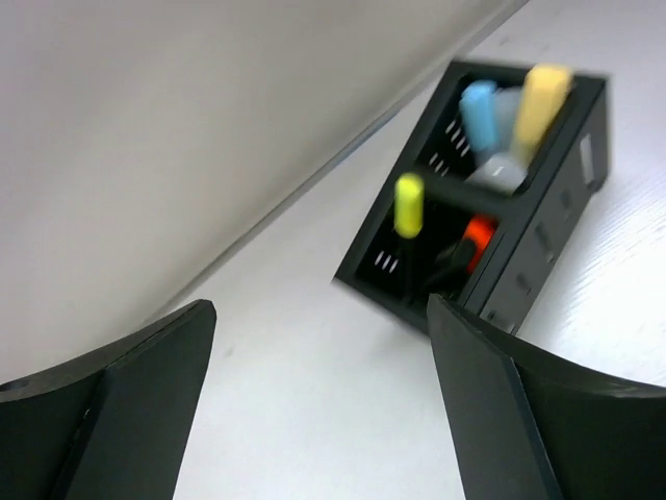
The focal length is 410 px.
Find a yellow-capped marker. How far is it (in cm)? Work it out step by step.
Location: (410, 188)
Endpoints: (406, 239), (411, 173)
Span in the image = sqrt((411 - 406)**2 + (239 - 173)**2) = 66 px
Real span ~ 4.6 cm
Depth = focal length * real span / span in the image = 410 * 4.6 / 66 = 28.6 cm
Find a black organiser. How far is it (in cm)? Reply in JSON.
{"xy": [535, 219], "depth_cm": 24.2}
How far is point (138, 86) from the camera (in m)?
0.367
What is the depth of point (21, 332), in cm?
55.6
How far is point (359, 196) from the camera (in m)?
0.475
